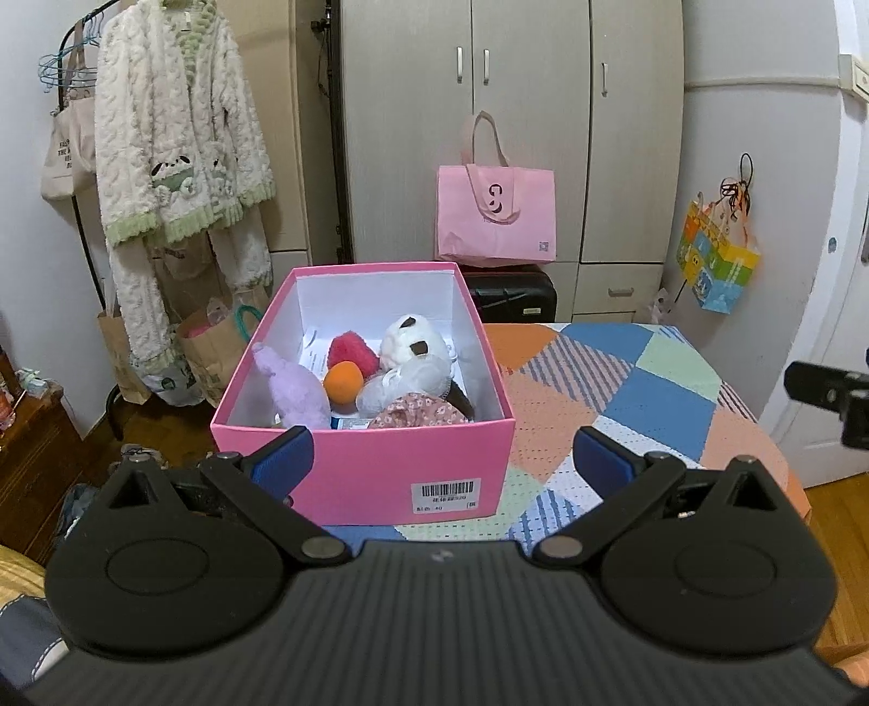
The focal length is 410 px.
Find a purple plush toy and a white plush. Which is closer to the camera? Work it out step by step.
Purple plush toy: at (300, 398), depth ≈ 30.4 cm
White plush: at (411, 336), depth ≈ 42.7 cm
Compare the depths: 30.4 < 42.7
Closer to the camera: purple plush toy
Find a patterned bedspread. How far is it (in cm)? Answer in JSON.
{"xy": [631, 380], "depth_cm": 46.5}
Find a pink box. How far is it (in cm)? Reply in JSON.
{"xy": [366, 476], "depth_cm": 26.3}
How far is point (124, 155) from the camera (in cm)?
58.2
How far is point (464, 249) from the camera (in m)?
1.039
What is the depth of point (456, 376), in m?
0.470
